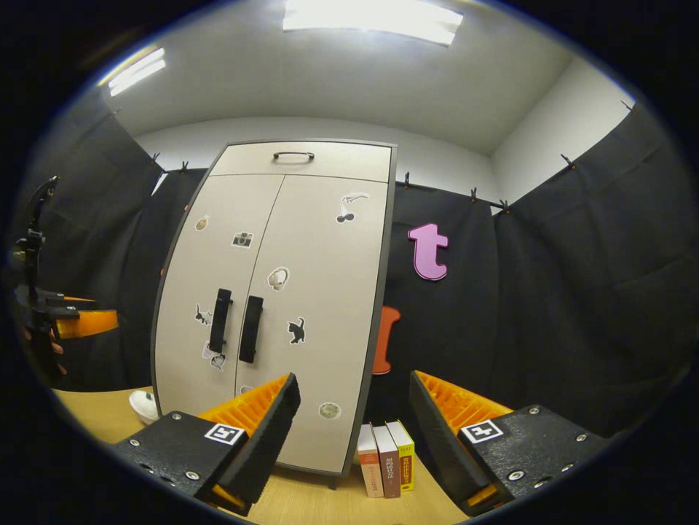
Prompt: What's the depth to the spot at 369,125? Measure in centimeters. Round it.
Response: 204 cm.

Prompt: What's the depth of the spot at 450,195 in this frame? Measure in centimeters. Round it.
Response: 117 cm.

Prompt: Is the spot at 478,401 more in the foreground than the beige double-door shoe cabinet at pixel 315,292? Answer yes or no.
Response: Yes.

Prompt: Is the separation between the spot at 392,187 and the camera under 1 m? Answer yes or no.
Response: Yes.

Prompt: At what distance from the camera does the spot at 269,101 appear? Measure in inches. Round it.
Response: 70 in.

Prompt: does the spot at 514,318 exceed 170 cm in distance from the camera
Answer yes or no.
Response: No.

